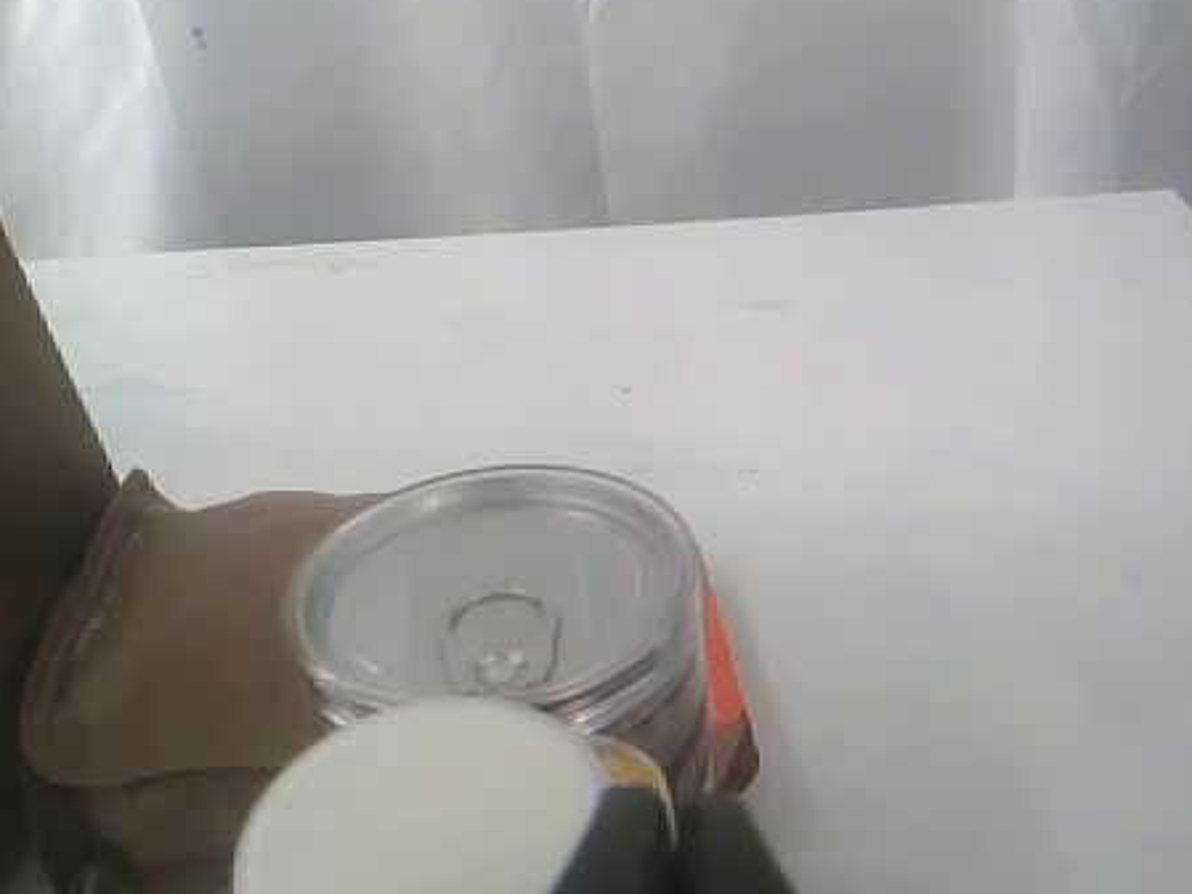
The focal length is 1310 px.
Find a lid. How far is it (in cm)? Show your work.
Location: (534, 584)
Edges: (301, 570), (697, 612)
Apparent span = sqrt((697 - 301)**2 + (612 - 570)**2) = 398 px
True span ~ 7.1 cm
Distance from the camera = focal length * true span / apparent span = 1310 * 7.1 / 398 = 23.4 cm
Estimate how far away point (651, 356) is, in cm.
56.9
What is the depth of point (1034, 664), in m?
0.38
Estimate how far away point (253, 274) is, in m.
0.69
